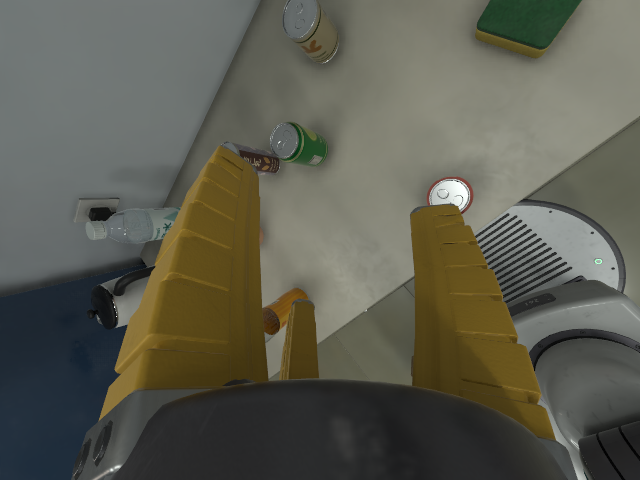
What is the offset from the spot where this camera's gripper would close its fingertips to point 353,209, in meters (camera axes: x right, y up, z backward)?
(0.066, 0.063, -0.355)

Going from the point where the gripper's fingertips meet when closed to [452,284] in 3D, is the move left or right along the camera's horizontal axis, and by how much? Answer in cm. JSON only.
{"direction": "right", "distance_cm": 4.1}

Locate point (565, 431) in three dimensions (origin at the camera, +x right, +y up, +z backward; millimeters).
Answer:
(307, -240, -304)

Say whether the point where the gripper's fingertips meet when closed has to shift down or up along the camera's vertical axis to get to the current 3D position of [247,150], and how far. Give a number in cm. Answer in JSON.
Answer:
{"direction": "up", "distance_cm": 17.2}

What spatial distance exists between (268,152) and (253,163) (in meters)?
0.063

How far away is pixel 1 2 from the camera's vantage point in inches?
12.51

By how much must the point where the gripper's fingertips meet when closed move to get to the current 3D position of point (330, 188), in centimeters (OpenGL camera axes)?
(2.0, 10.9, -37.0)

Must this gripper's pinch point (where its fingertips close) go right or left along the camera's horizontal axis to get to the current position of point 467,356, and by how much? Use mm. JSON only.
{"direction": "right", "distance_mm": 34}

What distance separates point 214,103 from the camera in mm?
615

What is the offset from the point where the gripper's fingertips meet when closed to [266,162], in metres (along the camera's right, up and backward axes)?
(-0.113, 0.163, -0.371)

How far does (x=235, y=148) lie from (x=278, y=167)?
0.124 meters

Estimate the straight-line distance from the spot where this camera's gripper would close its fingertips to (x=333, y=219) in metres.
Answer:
0.383

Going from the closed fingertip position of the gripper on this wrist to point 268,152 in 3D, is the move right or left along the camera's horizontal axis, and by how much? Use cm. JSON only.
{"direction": "left", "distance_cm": 11.3}

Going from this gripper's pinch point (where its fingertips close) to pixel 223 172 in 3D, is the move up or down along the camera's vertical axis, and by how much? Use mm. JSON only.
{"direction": "up", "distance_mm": 26}

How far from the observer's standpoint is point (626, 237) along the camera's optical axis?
0.939 meters

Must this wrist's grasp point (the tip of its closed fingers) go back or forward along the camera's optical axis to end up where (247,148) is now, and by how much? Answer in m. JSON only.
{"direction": "forward", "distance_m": 0.330}

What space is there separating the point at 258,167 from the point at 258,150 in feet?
0.114

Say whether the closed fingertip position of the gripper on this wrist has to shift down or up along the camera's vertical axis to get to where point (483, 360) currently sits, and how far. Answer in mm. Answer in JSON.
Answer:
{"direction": "down", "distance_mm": 27}

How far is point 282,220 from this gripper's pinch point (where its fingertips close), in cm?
45.3

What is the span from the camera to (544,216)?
2.794 feet
